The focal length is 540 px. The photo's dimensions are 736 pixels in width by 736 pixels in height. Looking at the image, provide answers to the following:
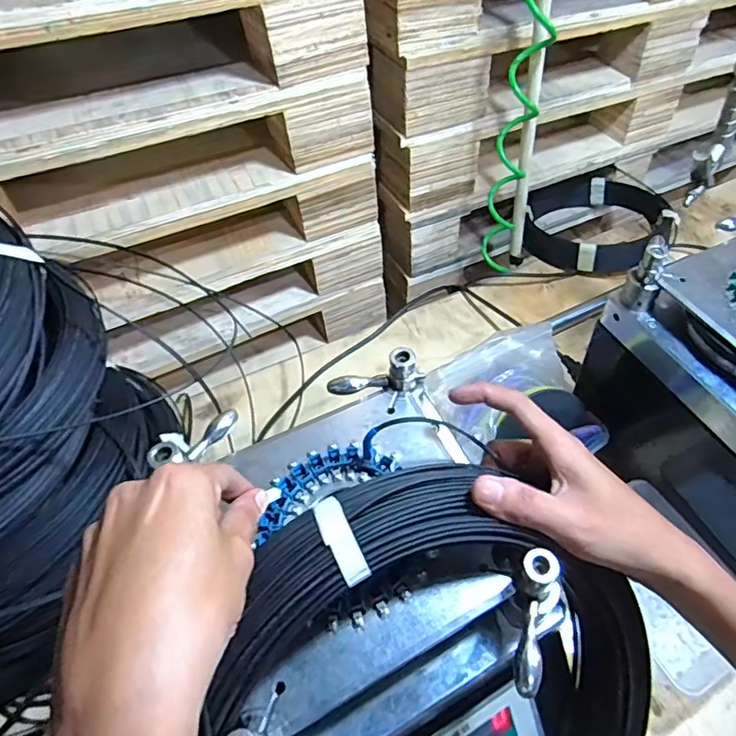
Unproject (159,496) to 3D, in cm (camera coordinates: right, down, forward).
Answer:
(-9.2, 5.6, 26.6)

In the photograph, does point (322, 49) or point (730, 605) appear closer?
point (730, 605)

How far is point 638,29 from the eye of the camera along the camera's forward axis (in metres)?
0.765

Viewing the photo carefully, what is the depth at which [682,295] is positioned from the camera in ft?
1.529

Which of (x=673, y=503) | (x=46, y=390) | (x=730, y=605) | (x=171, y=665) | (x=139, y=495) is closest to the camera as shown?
(x=171, y=665)

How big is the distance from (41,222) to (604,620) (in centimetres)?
72.2

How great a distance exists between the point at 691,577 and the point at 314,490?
0.238 metres

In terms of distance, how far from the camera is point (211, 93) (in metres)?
0.637

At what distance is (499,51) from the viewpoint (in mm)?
702

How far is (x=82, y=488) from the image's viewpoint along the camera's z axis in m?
0.552

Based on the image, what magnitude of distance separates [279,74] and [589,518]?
584 mm

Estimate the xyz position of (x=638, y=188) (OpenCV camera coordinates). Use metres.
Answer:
(0.501, -0.334, 0.923)

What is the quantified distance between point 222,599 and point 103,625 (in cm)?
4.4

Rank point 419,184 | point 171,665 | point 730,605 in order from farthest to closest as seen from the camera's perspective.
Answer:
point 419,184 > point 730,605 > point 171,665

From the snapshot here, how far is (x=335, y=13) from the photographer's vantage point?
600 millimetres

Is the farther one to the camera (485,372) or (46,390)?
(485,372)

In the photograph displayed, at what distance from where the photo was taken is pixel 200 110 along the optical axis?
0.621 m

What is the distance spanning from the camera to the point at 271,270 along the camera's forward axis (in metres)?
0.840

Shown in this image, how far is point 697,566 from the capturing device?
1.021 ft

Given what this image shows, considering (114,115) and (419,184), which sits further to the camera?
(419,184)

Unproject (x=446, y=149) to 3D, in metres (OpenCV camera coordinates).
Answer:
(0.121, -0.331, 0.780)

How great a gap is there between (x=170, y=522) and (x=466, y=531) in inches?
6.08

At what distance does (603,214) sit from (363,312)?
1.859 ft
